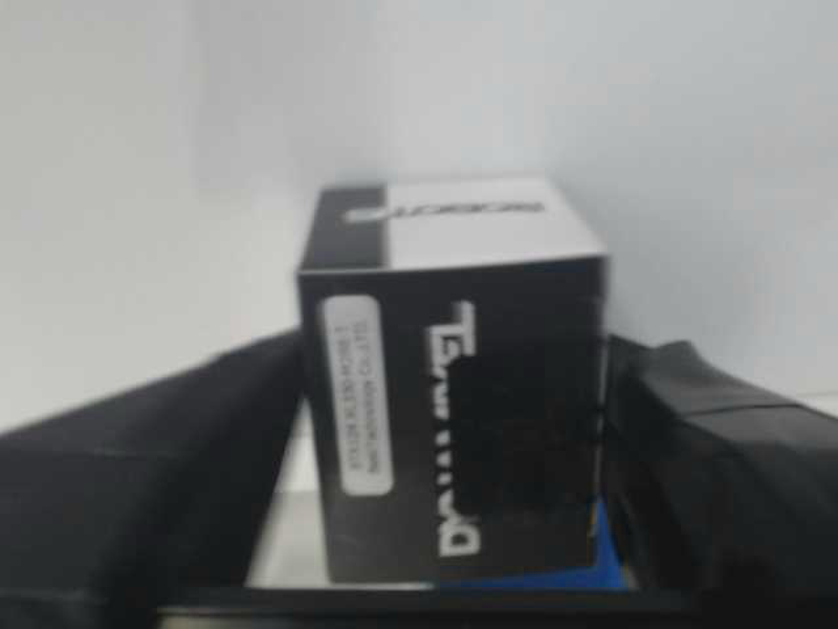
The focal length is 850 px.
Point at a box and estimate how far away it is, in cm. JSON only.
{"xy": [452, 295], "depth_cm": 12.7}
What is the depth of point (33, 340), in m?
0.187
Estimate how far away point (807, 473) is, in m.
0.083
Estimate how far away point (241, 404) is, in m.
0.114
